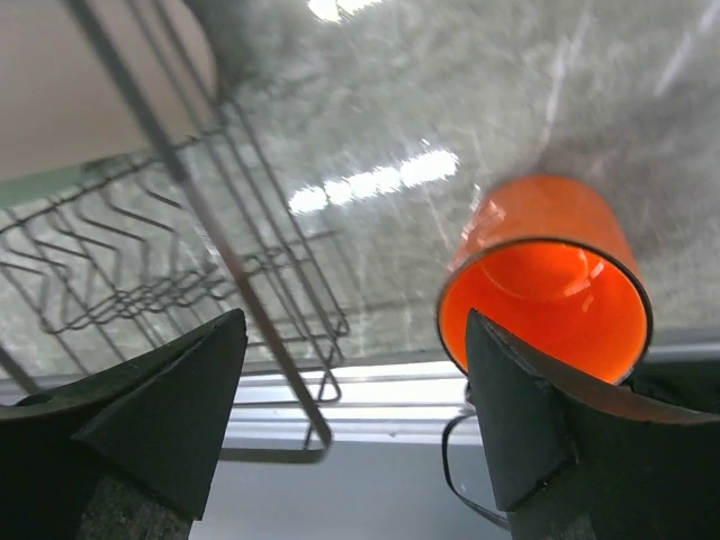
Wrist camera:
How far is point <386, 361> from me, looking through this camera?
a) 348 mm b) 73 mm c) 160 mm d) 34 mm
a)

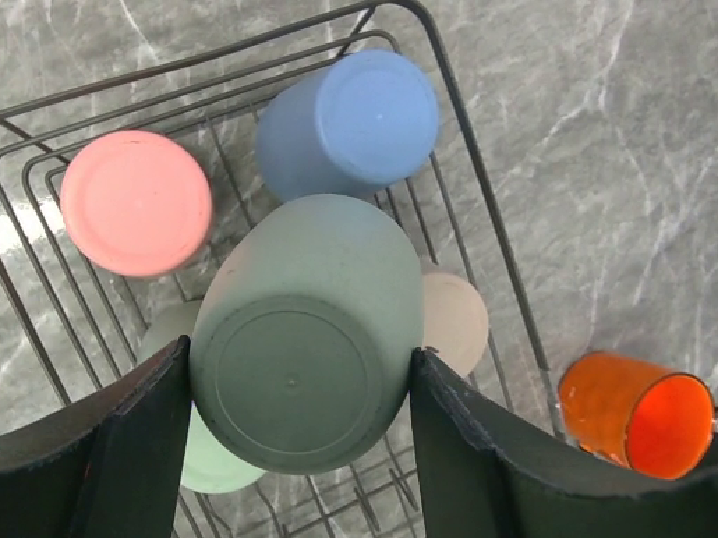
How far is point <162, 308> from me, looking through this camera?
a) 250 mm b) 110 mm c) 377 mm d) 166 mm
c)

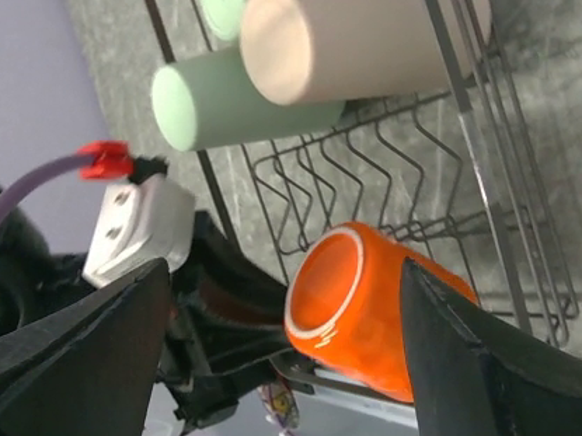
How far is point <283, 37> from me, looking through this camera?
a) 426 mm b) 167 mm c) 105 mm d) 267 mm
d)

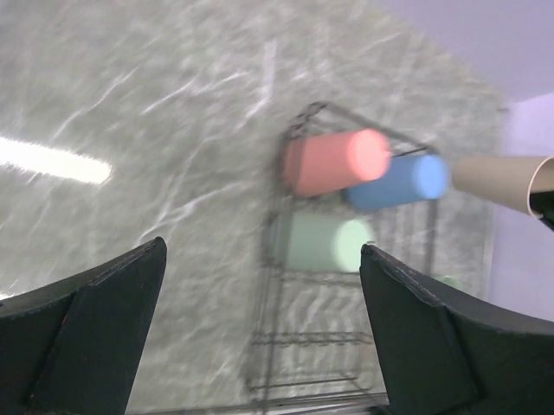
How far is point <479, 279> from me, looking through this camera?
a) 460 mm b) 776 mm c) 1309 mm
b)

